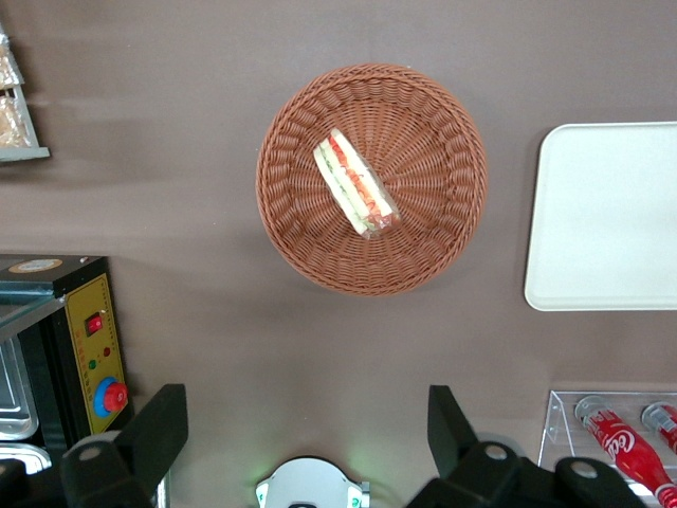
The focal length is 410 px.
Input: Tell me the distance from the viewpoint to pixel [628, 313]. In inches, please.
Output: about 24.3 in
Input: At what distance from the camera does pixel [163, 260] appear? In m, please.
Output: about 0.621 m
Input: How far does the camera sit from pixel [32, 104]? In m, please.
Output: about 0.562 m
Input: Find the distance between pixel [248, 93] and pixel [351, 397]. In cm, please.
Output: about 49.0 cm
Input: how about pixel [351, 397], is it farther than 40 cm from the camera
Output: yes
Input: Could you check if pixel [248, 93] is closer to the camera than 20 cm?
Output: no
